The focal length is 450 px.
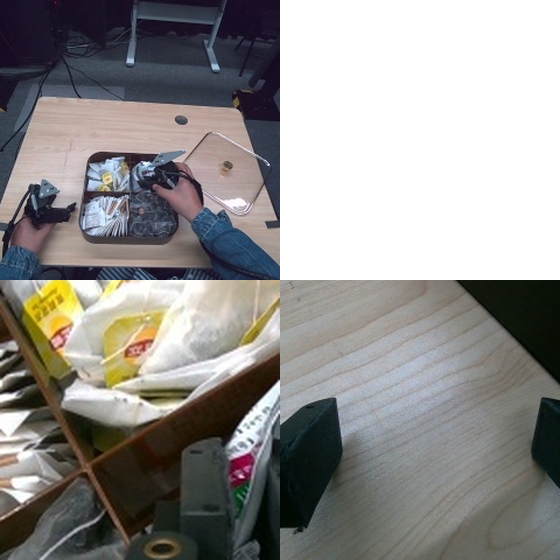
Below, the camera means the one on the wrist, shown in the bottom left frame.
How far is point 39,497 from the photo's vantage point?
11.9 centimetres

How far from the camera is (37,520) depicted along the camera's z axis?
0.396ft

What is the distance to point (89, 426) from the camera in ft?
0.479

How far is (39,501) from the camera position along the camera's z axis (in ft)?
0.390

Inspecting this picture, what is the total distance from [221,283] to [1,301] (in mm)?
81

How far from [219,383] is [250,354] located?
1.2 centimetres

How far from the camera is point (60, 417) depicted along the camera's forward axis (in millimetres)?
131

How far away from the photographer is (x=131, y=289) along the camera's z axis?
0.468 feet

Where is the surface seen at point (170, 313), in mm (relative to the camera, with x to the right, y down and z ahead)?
(10, -34, 146)

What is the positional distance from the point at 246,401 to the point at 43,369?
0.255 ft

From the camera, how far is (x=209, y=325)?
147 millimetres

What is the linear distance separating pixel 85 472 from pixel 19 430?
0.130 feet

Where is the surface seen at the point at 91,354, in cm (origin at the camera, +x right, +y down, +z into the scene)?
(-1.5, -2.1, 14.9)

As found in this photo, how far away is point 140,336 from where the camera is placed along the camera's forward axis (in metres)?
0.146

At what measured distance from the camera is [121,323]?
0.145m

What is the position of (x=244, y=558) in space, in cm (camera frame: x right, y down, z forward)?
(2.1, 2.8, 8.6)
